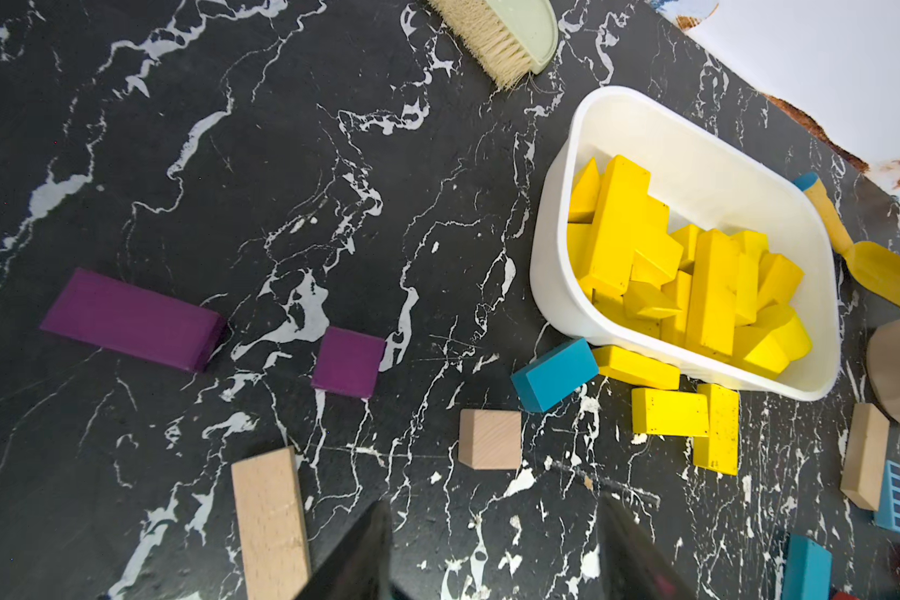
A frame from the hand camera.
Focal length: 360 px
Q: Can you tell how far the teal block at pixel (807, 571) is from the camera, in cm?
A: Approx. 28 cm.
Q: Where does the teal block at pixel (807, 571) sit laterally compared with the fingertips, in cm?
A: 24 cm to the right.
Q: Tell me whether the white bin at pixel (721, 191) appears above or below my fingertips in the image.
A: Above.
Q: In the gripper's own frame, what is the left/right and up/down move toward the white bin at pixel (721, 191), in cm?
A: 19 cm to the right, then 4 cm up.
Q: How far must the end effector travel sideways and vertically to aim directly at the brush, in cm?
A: 1 cm to the right, then 15 cm up.
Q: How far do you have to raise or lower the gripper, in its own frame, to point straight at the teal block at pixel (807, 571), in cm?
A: 20 cm down.
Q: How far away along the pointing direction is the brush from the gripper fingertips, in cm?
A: Approx. 30 cm.
